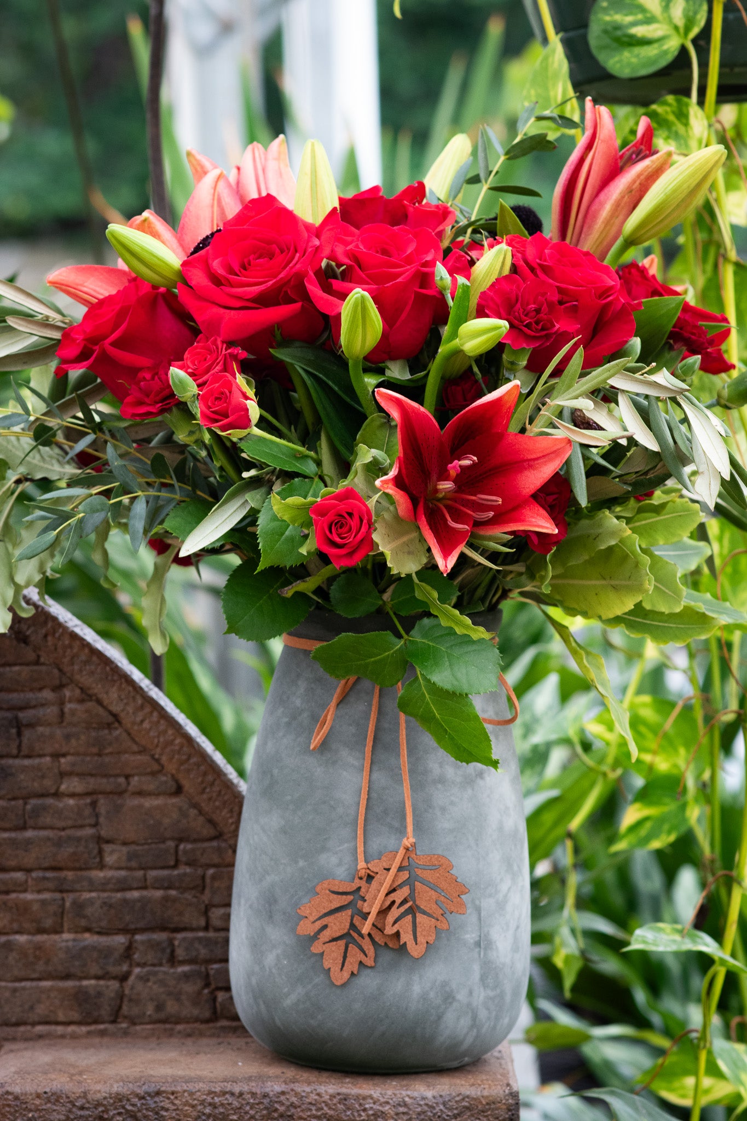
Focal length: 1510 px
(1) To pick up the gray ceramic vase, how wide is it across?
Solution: 16.8 cm
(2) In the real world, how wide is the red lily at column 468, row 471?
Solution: 9.0 cm
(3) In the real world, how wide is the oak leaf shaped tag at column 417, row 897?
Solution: 5.3 cm
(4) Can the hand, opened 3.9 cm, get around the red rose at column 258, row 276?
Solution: no
